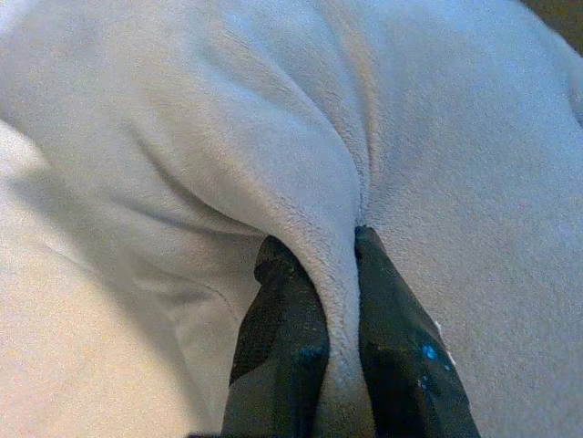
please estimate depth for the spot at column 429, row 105 0.115 meters from the camera.
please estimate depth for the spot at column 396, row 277 0.070 meters from the camera.
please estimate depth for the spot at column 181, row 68 0.099 meters from the camera.
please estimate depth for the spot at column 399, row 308 0.064 meters from the camera.
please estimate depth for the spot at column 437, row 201 0.108 meters from the camera.
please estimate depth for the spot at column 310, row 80 0.102 meters from the camera.
